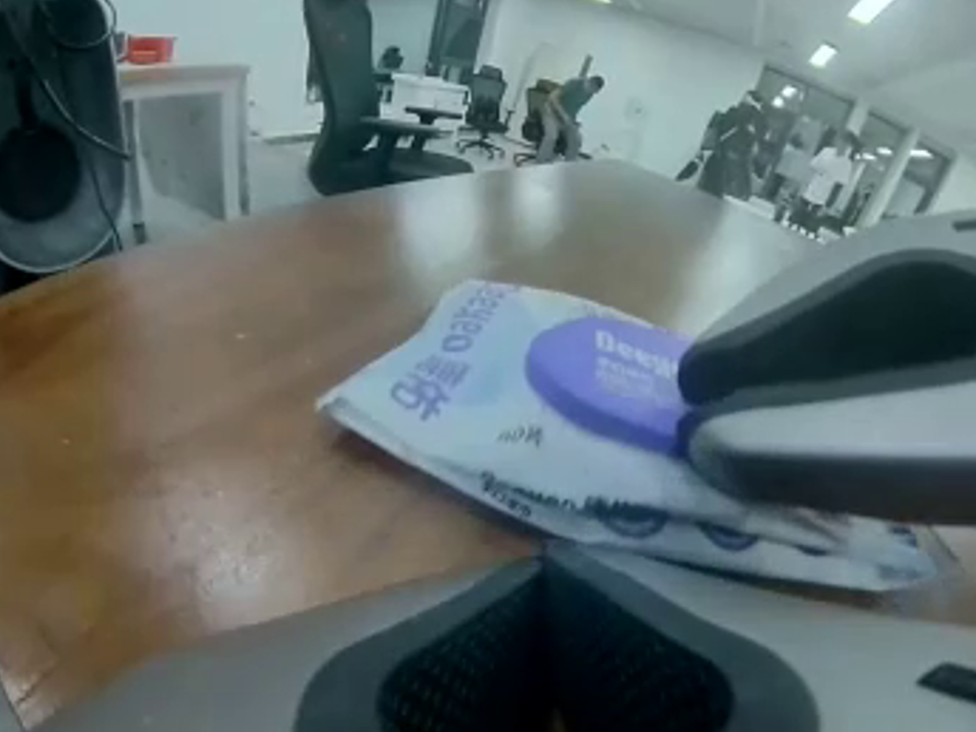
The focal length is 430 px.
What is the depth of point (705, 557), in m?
0.110
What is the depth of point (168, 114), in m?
1.095
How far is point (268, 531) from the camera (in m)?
0.099
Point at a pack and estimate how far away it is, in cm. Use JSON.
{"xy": [472, 387], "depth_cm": 13.0}
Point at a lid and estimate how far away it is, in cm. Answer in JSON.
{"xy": [602, 375], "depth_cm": 12.8}
